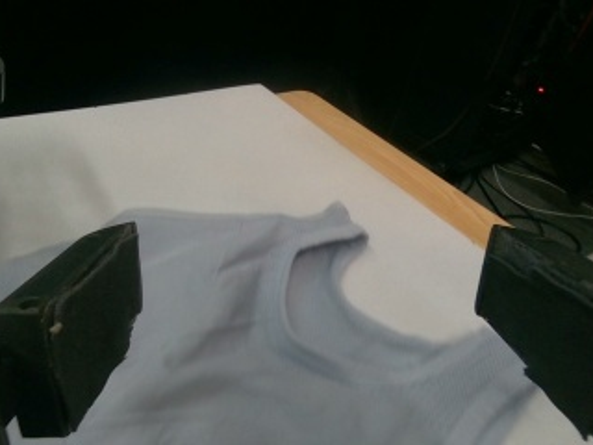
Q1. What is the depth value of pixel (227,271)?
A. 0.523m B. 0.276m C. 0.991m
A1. B

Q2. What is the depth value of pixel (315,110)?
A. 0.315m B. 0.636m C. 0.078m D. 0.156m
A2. B

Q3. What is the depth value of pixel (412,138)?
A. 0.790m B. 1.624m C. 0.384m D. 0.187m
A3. B

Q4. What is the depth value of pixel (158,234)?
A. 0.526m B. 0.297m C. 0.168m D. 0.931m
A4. B

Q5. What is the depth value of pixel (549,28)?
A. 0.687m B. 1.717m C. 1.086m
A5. B

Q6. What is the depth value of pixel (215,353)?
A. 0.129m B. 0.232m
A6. B

